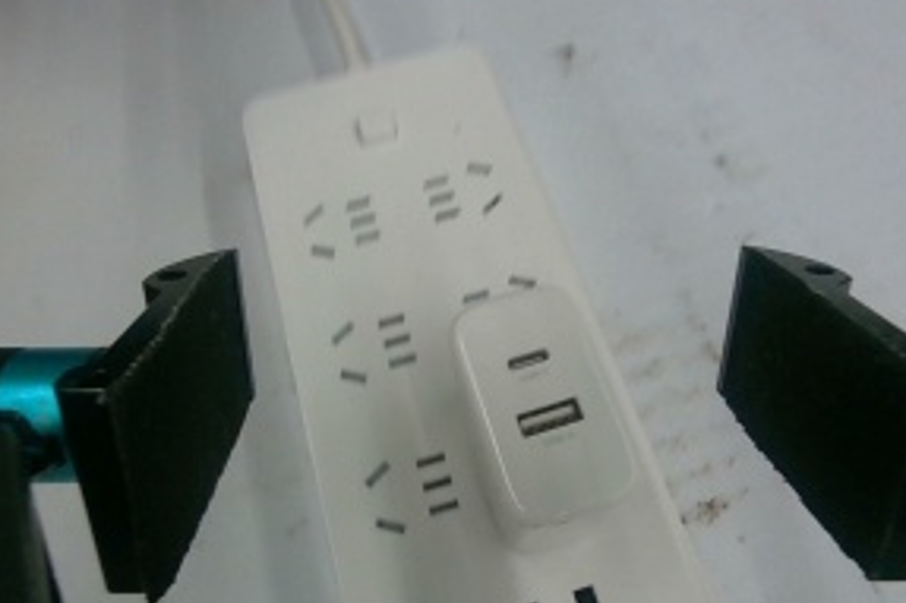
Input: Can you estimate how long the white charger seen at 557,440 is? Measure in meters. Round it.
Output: 0.07 m or so.
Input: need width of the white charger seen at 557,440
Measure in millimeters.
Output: 37 mm
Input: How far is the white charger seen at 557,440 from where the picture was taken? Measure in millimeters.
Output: The white charger seen at 557,440 sits about 176 mm away.
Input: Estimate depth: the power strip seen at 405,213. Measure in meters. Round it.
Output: Maybe 0.21 m.
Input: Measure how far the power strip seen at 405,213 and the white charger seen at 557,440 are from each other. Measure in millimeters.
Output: My estimate is 84 mm.
